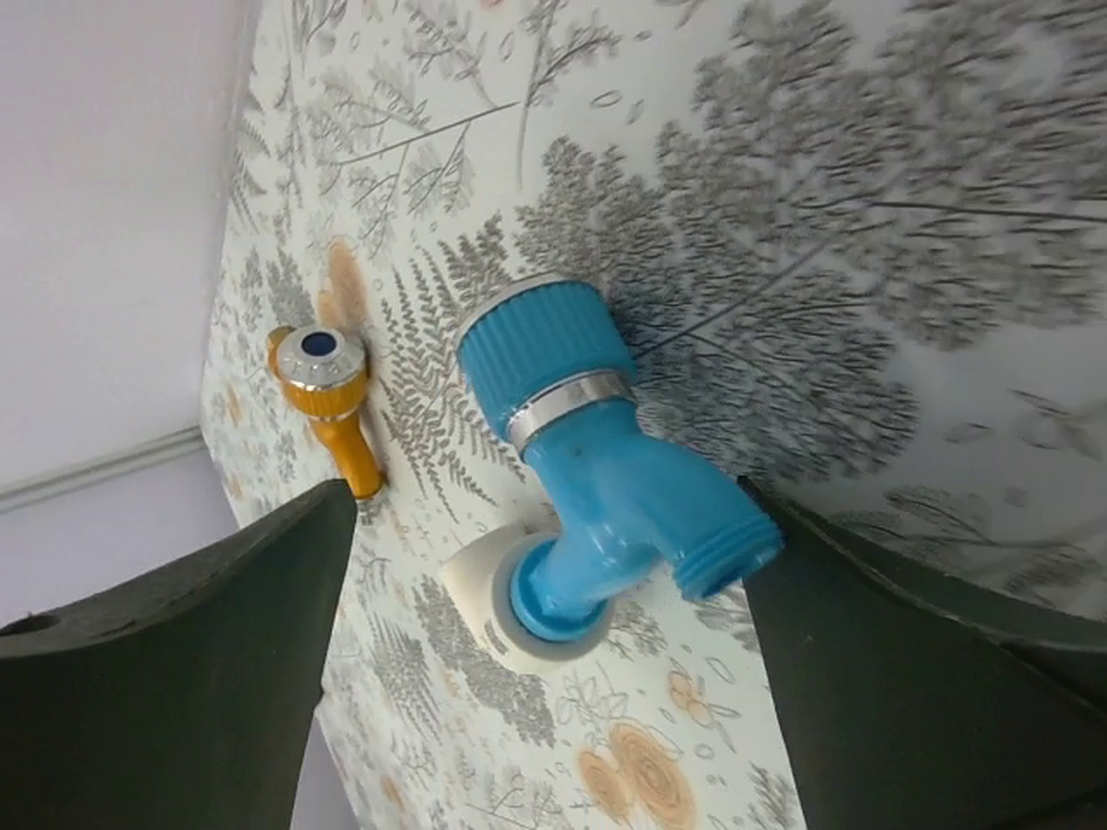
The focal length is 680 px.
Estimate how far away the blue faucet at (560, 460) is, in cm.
15.1
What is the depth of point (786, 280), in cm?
12.8
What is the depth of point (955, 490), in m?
0.114
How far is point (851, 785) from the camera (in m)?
0.094
